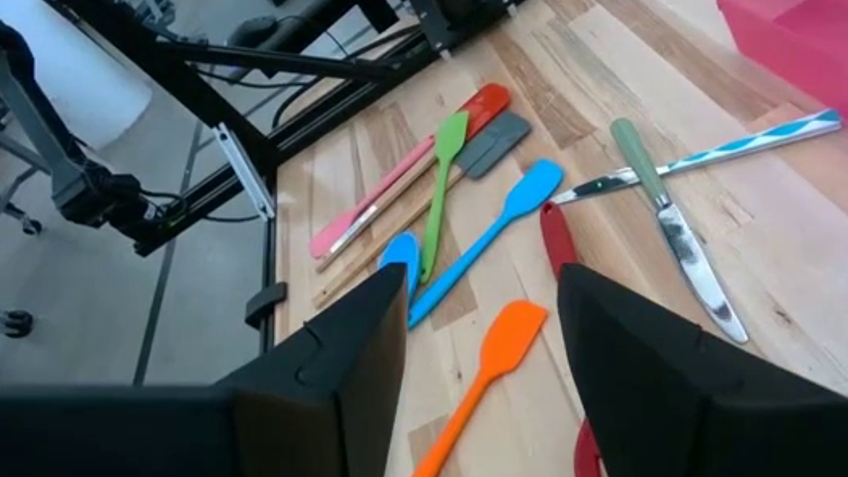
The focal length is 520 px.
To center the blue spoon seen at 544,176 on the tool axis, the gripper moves 9.1 cm right and 10.3 cm down.
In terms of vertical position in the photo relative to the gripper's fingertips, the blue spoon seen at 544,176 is further up.
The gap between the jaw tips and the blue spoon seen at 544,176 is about 39.9 cm.
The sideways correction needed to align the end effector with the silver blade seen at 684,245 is 17.3 cm right.
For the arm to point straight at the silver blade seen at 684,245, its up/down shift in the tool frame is 11.5 cm down.
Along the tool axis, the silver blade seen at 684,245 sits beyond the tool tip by 25.1 cm.
